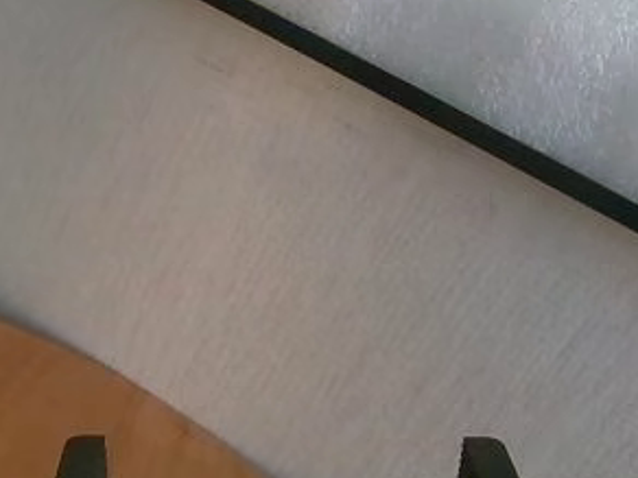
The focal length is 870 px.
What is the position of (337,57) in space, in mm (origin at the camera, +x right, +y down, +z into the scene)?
(8, -88, 420)

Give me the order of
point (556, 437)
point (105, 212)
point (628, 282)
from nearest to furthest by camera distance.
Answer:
1. point (628, 282)
2. point (556, 437)
3. point (105, 212)

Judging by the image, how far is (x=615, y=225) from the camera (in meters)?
0.436

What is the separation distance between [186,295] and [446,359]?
0.156 metres

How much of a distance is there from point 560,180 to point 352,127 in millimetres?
110

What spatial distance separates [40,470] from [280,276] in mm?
168

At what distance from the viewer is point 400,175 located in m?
0.459

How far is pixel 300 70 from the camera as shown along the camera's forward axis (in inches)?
18.02

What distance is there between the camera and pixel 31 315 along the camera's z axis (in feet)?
1.806

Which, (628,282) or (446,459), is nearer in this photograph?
(628,282)

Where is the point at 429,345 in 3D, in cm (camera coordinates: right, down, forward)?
(5.9, 5.8, 48.0)

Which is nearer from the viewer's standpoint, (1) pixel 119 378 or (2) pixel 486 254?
(2) pixel 486 254

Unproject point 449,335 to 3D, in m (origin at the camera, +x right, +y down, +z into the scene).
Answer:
(0.069, 0.052, 0.475)

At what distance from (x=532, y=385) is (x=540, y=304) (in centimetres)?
4.6

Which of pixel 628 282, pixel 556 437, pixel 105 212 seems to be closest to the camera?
pixel 628 282

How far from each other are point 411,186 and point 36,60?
234mm

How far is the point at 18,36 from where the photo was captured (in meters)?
0.498

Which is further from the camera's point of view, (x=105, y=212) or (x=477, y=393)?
(x=105, y=212)

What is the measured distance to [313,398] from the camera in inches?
20.05

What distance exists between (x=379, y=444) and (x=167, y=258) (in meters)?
0.165

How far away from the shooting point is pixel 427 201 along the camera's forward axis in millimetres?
459

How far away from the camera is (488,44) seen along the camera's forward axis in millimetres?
407

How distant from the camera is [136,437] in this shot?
0.498 meters
